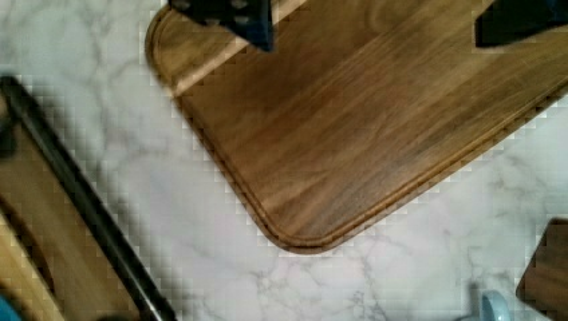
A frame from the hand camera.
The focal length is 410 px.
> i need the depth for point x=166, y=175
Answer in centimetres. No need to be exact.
44 centimetres.
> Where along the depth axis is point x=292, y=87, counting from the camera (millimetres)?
417 millimetres.
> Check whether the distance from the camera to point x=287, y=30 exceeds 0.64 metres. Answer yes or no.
No.
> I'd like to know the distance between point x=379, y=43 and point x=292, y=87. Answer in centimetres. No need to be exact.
10 centimetres.
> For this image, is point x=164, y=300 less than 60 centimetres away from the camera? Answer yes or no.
Yes.
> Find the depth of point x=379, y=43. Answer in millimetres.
409 millimetres.
